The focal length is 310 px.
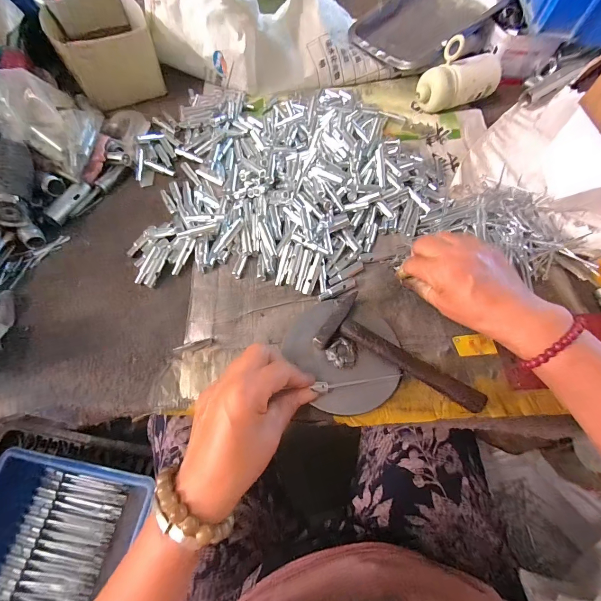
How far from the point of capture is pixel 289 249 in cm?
38.5

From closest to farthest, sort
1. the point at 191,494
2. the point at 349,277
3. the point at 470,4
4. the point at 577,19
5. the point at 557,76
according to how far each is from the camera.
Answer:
the point at 191,494 → the point at 349,277 → the point at 577,19 → the point at 557,76 → the point at 470,4

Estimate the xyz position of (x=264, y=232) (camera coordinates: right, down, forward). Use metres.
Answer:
(-0.045, -0.085, 0.393)

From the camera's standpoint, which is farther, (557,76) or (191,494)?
(557,76)

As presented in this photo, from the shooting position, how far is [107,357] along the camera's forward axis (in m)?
0.341

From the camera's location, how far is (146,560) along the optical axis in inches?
8.74

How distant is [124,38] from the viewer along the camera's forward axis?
0.485m

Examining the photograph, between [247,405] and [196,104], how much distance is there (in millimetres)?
518

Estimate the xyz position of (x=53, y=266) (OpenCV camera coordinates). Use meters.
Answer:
(-0.313, -0.043, 0.397)

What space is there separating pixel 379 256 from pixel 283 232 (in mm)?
133

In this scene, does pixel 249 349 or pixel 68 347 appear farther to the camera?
pixel 68 347

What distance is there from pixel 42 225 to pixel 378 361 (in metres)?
0.461

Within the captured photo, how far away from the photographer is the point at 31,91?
1.336 ft

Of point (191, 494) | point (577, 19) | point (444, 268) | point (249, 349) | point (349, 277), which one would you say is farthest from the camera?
point (577, 19)

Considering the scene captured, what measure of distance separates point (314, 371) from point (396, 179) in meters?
0.292

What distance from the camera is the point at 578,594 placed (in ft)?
1.667

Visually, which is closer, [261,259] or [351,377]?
[351,377]

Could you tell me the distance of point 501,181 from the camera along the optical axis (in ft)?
1.601

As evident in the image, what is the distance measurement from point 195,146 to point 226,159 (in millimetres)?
58

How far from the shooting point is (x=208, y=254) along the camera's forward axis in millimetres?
394

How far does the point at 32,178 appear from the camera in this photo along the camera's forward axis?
41.2 centimetres

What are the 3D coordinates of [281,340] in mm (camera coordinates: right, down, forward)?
(-21, 44, 352)

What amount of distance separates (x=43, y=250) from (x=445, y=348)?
0.509 meters
